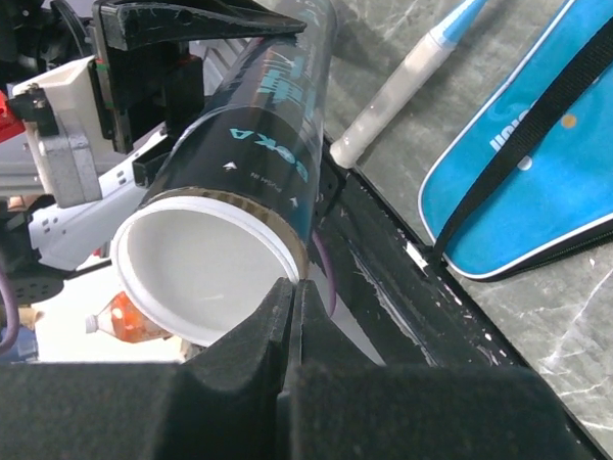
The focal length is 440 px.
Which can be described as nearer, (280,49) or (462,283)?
(280,49)

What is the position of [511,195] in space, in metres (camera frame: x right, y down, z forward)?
(0.149, -0.025, 0.319)

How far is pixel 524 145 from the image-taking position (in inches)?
12.07

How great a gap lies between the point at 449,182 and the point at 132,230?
275 millimetres

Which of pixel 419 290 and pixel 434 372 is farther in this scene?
pixel 419 290

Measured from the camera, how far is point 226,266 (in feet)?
0.505

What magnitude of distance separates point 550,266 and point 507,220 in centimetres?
4.4

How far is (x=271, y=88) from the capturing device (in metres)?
0.218

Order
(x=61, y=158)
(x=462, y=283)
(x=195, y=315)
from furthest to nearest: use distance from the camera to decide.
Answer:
(x=462, y=283) > (x=61, y=158) > (x=195, y=315)

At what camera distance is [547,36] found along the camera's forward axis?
28.8cm

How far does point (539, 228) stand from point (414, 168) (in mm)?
133

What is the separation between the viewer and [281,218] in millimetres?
150

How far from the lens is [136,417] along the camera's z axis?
1.22 inches

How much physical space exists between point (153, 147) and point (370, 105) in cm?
20.4

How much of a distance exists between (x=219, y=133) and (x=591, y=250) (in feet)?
0.847

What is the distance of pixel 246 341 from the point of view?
0.089 metres

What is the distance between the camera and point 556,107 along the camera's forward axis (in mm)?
288

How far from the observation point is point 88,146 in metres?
0.230

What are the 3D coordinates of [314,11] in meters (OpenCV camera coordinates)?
(0.006, -0.174, 0.351)

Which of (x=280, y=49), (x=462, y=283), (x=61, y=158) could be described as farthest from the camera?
(x=462, y=283)

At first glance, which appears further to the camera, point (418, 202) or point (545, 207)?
point (418, 202)

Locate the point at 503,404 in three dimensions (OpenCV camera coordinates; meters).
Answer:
(0.014, 0.012, 0.031)

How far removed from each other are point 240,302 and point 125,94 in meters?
0.176
